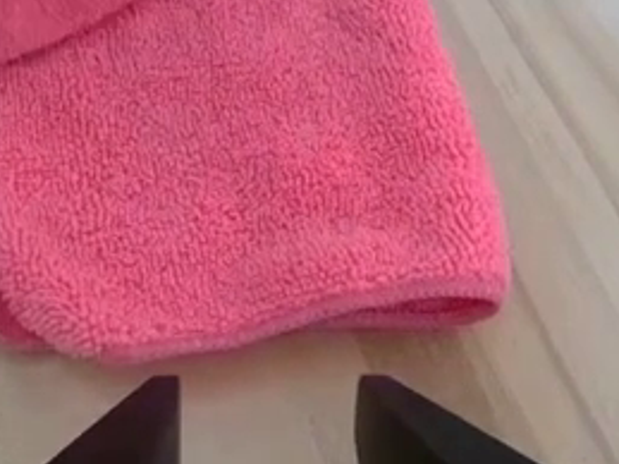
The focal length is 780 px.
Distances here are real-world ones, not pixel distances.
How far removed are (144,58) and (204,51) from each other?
0.018 meters

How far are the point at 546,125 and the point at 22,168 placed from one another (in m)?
0.156

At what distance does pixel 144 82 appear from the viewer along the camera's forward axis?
22.2 cm

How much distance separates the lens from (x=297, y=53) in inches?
9.12

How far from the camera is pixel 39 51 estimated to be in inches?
8.65

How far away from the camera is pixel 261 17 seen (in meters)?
0.237

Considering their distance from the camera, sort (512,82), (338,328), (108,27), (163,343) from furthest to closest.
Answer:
1. (512,82)
2. (108,27)
3. (338,328)
4. (163,343)

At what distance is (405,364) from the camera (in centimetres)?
20.5

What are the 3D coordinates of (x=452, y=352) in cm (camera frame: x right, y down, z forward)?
(3.7, 3.2, 20.8)

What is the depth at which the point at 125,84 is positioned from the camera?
22.0cm

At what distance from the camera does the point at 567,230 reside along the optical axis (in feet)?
0.760

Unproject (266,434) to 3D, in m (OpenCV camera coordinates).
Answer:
(-0.011, 0.050, 0.191)

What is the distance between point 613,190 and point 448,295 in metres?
0.078

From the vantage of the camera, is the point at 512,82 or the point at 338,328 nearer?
the point at 338,328

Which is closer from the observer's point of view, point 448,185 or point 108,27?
point 448,185

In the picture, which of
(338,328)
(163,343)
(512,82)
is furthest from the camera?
(512,82)

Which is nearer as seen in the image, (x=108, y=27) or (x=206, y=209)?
(x=206, y=209)

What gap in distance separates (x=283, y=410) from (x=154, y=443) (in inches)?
4.61

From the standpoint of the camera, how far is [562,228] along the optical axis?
0.232m

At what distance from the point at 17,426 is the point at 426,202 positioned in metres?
0.117

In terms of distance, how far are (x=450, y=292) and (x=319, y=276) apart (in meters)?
0.032

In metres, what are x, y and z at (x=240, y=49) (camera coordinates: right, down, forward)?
(-0.021, -0.054, 0.231)

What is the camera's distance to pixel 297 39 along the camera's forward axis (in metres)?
0.234
